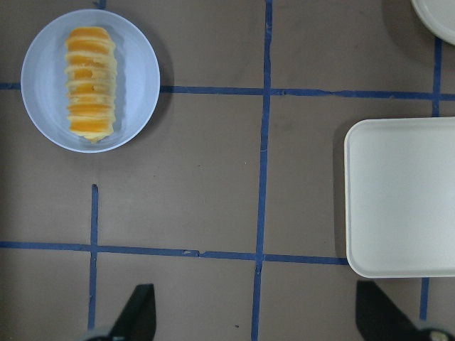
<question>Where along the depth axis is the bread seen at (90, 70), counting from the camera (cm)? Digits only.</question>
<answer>43.9</answer>
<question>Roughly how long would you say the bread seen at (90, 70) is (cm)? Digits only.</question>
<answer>15.3</answer>
